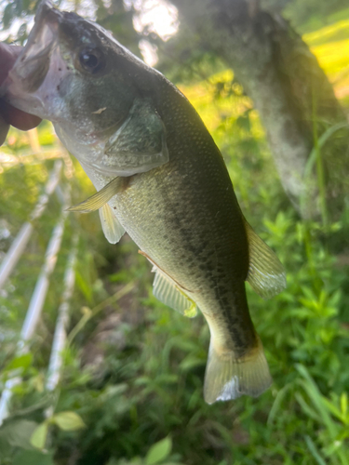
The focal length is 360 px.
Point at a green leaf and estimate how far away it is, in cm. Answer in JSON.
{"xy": [68, 421], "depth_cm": 51.2}
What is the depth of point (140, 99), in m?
0.293
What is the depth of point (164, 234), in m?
0.304
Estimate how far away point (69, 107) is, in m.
0.286
